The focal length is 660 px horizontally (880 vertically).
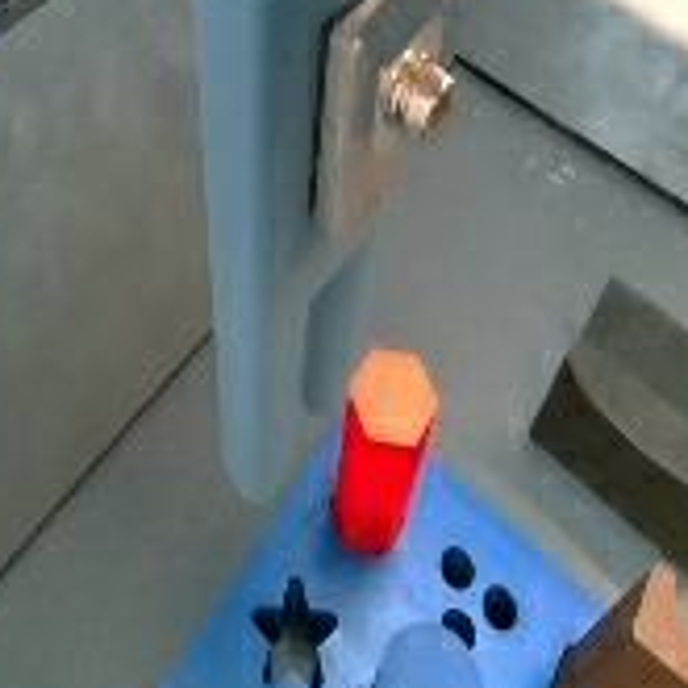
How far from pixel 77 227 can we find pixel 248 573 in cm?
20.2

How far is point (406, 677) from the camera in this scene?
0.839 feet

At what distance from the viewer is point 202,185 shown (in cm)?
47.2

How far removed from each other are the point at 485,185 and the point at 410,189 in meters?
0.07

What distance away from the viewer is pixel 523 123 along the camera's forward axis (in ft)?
2.02

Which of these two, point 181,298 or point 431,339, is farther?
point 431,339

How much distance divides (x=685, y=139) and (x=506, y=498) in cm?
29.2

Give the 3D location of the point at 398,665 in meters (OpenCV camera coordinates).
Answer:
(0.020, 0.091, 0.257)

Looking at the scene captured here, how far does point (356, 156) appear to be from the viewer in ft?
0.48

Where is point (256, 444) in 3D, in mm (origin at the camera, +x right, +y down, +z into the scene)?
(-28, 24, 206)

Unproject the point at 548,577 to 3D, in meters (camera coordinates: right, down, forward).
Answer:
(0.111, 0.096, 0.383)

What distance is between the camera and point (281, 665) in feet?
1.27

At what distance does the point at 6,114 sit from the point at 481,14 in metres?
0.44

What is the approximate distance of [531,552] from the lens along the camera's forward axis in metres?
0.39

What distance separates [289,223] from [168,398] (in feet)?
1.09

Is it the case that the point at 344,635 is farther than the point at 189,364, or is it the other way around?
the point at 189,364

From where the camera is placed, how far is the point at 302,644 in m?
0.40

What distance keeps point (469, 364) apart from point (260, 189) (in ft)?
1.22

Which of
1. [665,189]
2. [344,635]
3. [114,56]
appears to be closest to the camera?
[344,635]

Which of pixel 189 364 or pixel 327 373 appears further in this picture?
pixel 189 364

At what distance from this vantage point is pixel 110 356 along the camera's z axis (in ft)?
1.43

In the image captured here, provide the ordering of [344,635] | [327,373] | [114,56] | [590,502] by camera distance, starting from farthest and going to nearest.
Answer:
[590,502] → [114,56] → [344,635] → [327,373]

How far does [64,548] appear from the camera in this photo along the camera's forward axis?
1.355ft
